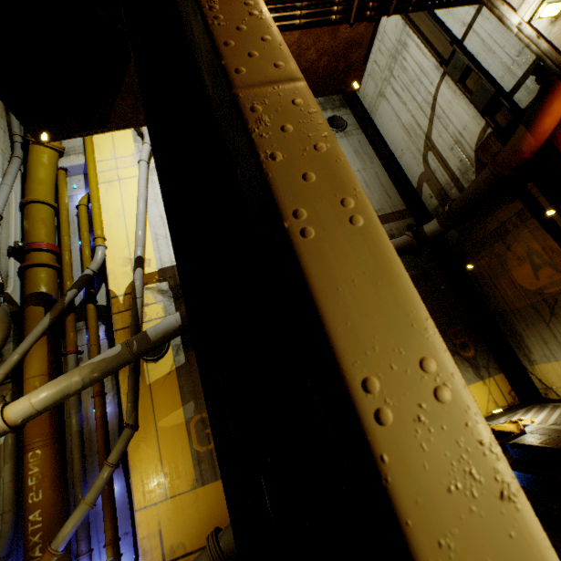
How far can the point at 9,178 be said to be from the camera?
8231 mm

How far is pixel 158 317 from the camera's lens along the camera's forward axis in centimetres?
771

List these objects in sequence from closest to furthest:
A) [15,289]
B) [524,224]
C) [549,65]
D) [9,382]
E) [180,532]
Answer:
[549,65], [180,532], [524,224], [9,382], [15,289]

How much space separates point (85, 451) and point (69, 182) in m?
8.30

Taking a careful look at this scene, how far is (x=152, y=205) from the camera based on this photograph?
9.11 metres

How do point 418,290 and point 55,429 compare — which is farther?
point 418,290

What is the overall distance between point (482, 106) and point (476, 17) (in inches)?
70.9

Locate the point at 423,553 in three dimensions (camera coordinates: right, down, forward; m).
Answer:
(0.24, 0.46, 0.49)

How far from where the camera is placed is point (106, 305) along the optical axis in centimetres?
822

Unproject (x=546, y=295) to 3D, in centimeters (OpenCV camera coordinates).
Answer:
(575, 32, 635)

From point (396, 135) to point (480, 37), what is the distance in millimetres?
3329

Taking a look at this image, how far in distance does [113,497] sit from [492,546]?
8148mm

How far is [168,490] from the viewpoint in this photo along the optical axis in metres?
6.23

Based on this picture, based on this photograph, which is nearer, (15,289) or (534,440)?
(534,440)

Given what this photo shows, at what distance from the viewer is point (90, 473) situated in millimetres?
6625

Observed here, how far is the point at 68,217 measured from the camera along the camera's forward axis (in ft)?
29.3

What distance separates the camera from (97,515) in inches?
249

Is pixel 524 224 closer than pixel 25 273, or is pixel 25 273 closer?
pixel 524 224

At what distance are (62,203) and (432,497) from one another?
11321mm

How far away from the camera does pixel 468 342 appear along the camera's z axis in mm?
7974

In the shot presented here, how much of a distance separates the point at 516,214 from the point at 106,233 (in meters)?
10.6

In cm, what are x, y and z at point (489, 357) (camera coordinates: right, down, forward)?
(560, 206, 785)

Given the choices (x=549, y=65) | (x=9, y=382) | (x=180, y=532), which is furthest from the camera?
(x=9, y=382)
